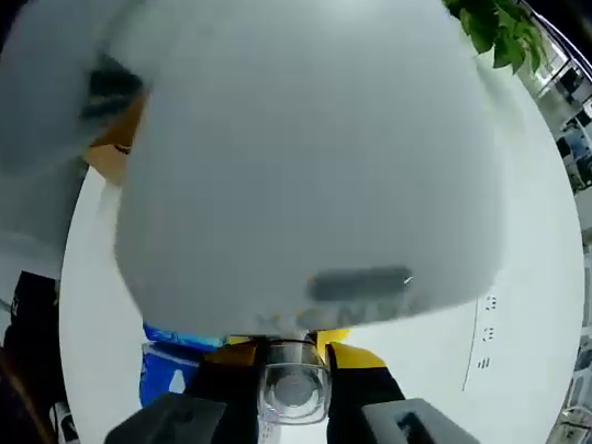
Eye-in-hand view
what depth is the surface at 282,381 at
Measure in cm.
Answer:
about 7.7 centimeters
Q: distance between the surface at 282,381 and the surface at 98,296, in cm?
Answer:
about 26.1 centimeters
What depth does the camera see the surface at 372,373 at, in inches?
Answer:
about 2.8 inches
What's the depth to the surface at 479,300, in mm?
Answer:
about 215 millimeters
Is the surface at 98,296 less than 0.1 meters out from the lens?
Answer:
nope
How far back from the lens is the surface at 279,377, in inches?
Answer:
about 3.1 inches
